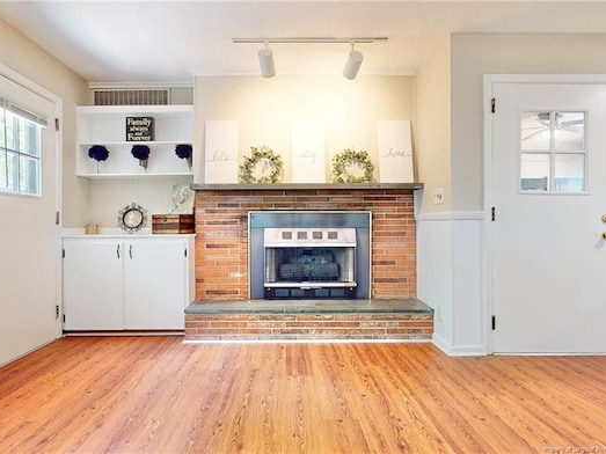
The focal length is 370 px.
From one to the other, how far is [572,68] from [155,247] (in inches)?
141

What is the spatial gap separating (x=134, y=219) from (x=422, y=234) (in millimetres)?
2774

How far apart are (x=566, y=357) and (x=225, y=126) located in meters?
3.35

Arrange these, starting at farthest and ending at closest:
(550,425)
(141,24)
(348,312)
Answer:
1. (348,312)
2. (141,24)
3. (550,425)

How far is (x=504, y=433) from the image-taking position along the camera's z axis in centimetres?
175

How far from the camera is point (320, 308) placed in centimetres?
315

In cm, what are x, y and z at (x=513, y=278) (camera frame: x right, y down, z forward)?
(156, 38, 280)

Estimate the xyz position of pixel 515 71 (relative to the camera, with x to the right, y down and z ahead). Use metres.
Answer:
(1.57, -1.16, 2.79)

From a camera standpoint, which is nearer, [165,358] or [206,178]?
[165,358]

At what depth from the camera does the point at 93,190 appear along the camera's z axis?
146 inches

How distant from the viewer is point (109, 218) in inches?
147

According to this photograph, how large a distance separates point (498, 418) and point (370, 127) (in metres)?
2.57

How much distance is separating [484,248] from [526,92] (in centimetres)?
120

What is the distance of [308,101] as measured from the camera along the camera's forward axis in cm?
353

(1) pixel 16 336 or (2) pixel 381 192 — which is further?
(2) pixel 381 192

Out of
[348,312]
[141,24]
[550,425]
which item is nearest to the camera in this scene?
[550,425]

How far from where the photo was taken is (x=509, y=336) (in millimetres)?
2803

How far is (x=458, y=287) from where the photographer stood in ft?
9.20

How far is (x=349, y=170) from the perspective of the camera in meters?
3.52

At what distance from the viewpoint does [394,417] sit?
187 centimetres

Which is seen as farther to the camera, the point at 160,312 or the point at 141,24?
the point at 160,312

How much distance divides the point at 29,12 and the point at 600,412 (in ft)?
13.6

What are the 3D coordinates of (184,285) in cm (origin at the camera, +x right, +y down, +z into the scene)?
(-104, 51, 326)
